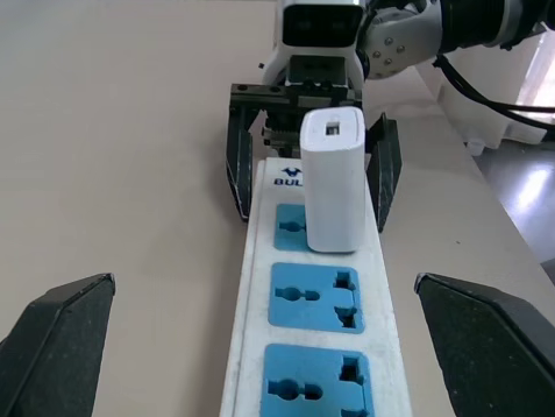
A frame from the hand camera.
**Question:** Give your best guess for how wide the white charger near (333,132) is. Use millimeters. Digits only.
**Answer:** 22

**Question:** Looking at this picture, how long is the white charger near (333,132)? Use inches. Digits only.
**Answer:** 2.2

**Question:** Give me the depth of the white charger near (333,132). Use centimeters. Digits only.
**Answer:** 17.0

